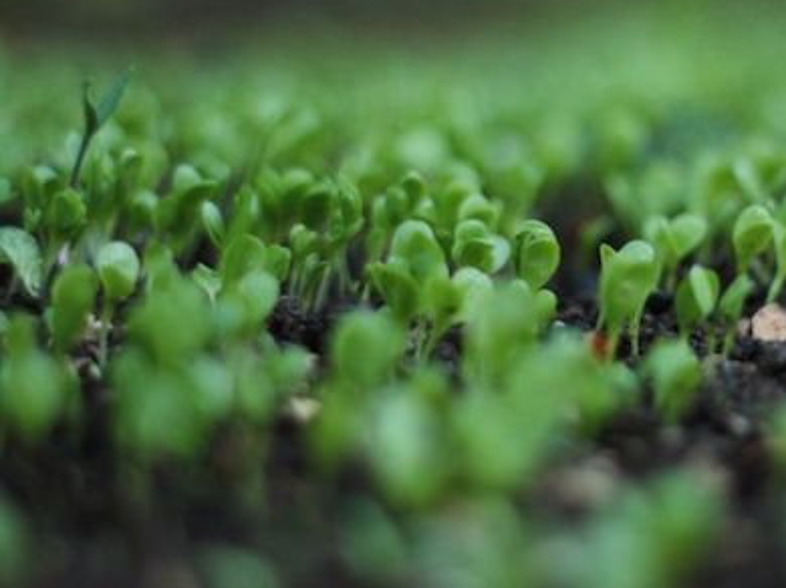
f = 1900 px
| camera depth of the young shoot at column 115, row 284 | 14.4 inches |
| real length of the young shoot at column 115, row 284 | 0.9 inches |
